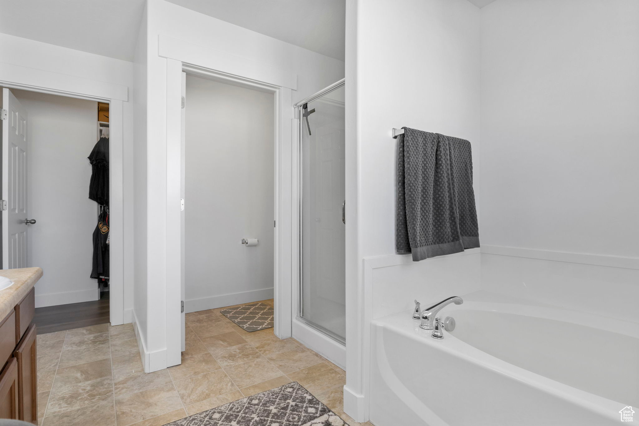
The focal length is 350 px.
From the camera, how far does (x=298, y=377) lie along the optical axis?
6.75 feet

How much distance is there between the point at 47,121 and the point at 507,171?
4.20 meters

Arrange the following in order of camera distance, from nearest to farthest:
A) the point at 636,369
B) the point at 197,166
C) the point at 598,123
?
the point at 636,369
the point at 598,123
the point at 197,166

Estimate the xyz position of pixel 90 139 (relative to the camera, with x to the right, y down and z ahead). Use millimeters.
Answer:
(-2451, -784, 3750)

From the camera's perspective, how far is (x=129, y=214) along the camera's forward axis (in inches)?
119

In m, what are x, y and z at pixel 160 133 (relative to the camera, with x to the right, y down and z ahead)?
(-0.98, -0.49, 2.16)

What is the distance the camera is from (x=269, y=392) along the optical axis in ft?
6.22

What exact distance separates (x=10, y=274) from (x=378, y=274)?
1428 mm

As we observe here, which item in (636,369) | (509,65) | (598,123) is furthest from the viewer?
(509,65)

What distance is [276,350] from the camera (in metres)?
2.45

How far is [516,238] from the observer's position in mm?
2117

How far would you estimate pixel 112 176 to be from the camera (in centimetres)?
298

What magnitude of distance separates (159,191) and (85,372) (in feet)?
3.89

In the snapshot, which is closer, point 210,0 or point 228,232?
point 210,0

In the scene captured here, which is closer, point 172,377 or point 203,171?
point 172,377

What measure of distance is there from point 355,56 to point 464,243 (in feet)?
3.97

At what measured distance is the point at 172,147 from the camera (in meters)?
2.21

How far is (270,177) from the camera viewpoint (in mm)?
3812

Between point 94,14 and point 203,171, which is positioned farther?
point 203,171

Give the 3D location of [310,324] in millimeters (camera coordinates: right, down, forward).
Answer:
(-65, 814, 2547)

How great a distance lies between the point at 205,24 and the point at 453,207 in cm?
198

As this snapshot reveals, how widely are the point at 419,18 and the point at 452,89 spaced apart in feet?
1.47

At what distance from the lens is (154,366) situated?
214cm
